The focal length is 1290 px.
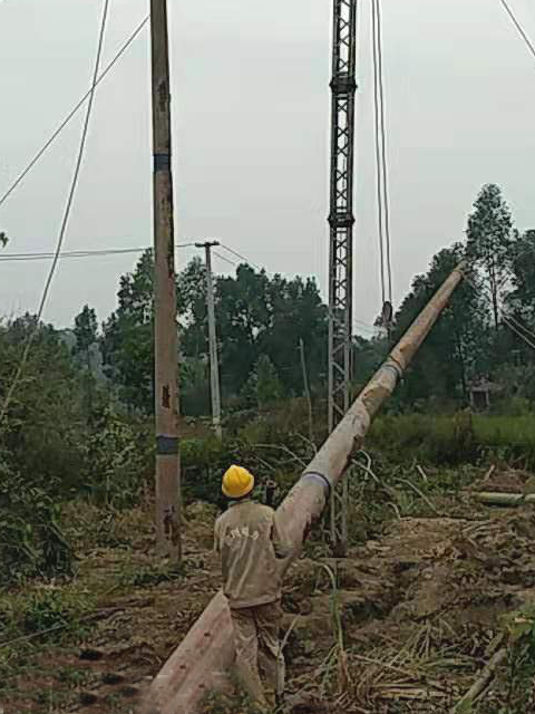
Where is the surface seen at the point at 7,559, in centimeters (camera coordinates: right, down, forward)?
(-250, 193, 1260)

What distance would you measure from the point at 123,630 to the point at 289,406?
1133 cm

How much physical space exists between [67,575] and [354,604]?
10.5ft

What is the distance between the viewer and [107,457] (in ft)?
52.7

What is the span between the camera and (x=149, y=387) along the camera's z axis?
35.4 metres

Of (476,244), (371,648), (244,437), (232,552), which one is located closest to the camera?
(232,552)

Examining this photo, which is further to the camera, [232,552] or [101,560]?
[101,560]

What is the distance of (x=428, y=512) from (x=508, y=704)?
10.4m

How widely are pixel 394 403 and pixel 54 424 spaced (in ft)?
56.6

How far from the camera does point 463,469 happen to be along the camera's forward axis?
2113 cm

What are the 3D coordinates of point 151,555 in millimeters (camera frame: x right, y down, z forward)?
(-1244, 2079, 14002)

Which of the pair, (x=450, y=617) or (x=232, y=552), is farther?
(x=450, y=617)

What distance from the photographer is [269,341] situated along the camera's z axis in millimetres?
42780

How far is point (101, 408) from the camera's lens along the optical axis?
17.7m

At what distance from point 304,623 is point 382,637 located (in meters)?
0.83

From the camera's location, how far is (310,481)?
968 centimetres

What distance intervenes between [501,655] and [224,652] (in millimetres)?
1620

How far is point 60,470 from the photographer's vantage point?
569 inches

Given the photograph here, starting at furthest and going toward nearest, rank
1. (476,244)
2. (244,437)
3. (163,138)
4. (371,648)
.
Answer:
(476,244)
(244,437)
(163,138)
(371,648)

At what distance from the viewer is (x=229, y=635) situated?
7974mm

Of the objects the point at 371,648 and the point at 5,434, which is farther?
the point at 5,434

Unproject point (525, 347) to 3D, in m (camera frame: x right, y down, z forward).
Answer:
(7.23, -0.31, 36.91)

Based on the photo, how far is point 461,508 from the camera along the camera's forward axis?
17280mm
